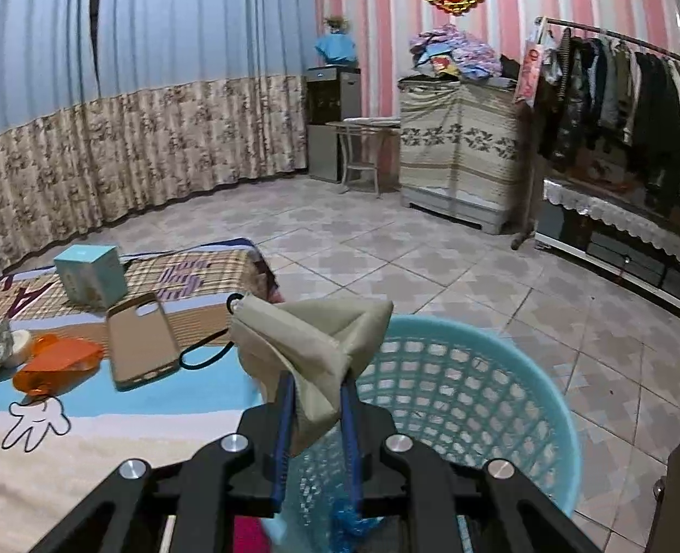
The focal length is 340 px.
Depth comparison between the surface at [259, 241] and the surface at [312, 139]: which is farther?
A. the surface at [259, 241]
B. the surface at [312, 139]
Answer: B
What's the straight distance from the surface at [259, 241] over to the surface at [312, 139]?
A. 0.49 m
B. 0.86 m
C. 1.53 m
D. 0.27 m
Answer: C
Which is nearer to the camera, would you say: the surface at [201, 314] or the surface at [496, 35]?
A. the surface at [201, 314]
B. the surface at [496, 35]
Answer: A
